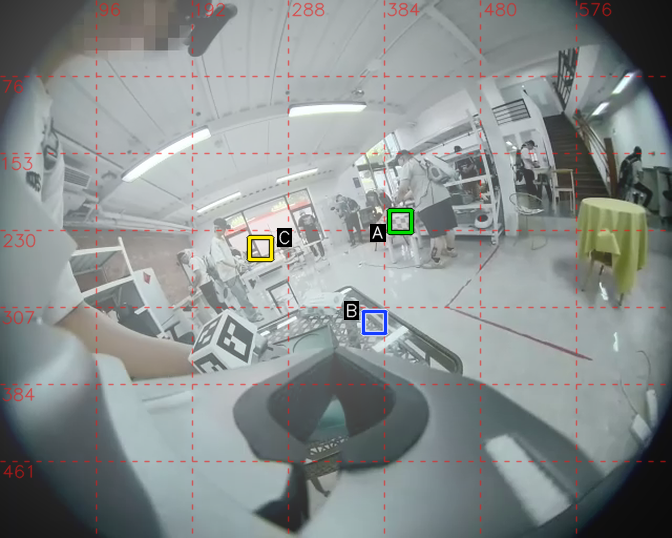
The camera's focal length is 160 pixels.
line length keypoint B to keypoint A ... 186 cm
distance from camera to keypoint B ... 51 cm
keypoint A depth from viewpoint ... 200 cm
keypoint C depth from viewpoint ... 471 cm
